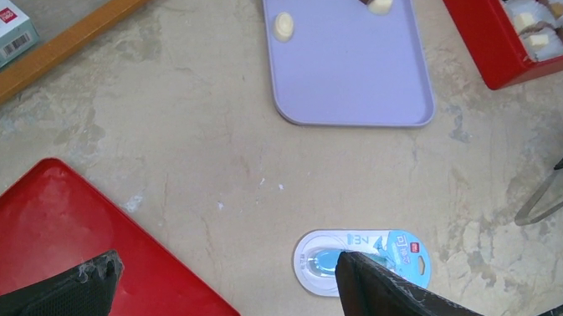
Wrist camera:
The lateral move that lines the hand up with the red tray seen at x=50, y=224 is 18.2 cm left.
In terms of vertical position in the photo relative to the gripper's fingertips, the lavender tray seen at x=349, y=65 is further up.
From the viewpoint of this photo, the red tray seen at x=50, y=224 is 33.2 cm away.
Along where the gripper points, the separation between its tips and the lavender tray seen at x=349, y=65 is 35.3 cm.
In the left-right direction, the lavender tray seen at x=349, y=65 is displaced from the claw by 12.9 cm right.
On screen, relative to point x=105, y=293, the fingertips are higher.
